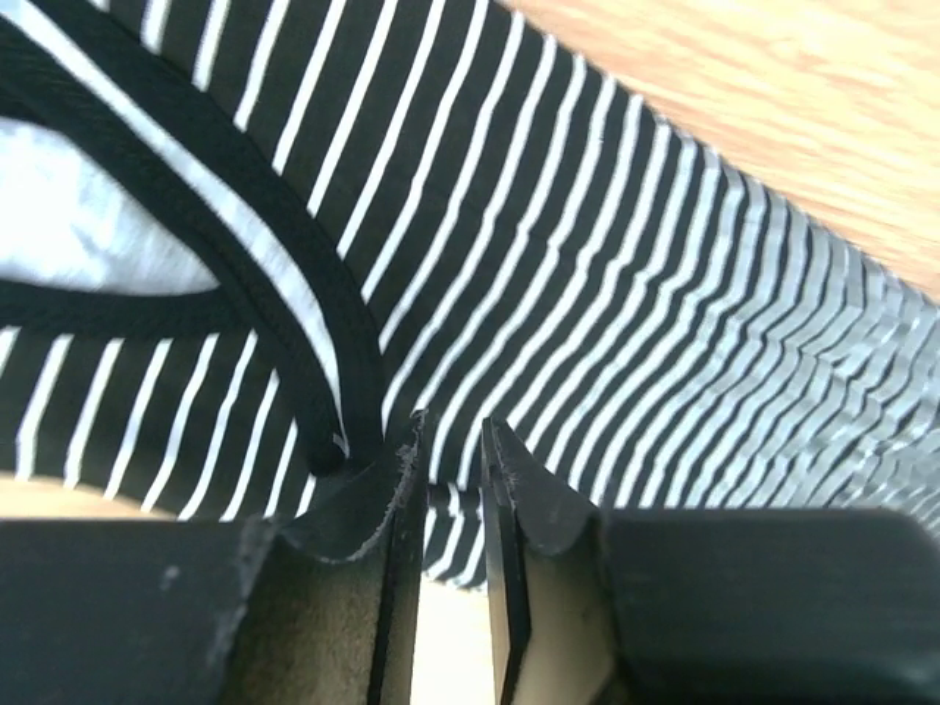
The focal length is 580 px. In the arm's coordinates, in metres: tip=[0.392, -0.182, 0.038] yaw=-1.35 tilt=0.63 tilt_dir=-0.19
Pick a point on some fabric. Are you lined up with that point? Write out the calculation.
Fabric: pixel (419, 197)
Going straight down, the gripper lands at: (440, 398)
Gap right in the picture: about -0.005 m
Gap up in the picture: about 0.056 m
Picture right, in the arm's axes = (cos(yaw), sin(yaw)) = (cos(-1.35), sin(-1.35)) = (0.219, -0.976)
Picture up, in the arm's axes = (-sin(yaw), cos(yaw)) = (0.976, 0.219)
Move = gap right * picture right + gap up * picture up = -0.005 * (0.219, -0.976) + 0.056 * (0.976, 0.219) = (0.054, 0.017) m
Target = tip + move = (0.392, -0.182) + (0.054, 0.017) = (0.446, -0.165) m
Distance to move = sqrt(0.054^2 + 0.017^2) = 0.057 m
Lined up (within 0.02 m)? 0.057 >= 0.02, so no
